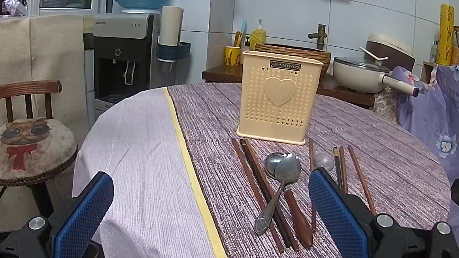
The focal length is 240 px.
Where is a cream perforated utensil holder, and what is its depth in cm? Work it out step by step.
Pixel: (278, 83)
Endpoints: (241, 93), (314, 102)
Apparent size = √((314 - 241)² + (102 - 93)²) = 74 px
Physical size ≈ 13.1 cm
Distance from the camera = focal length · physical size / apparent size = 240 · 13.1 / 74 = 42.5 cm
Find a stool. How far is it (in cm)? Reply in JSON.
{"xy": [28, 151], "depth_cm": 47.5}
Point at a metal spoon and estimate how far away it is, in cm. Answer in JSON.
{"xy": [285, 169], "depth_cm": 31.0}
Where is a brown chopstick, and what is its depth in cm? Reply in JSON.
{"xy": [234, 142], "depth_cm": 41.3}
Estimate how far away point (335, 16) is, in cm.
122.4
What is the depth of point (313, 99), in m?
0.397
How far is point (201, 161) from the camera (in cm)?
35.2
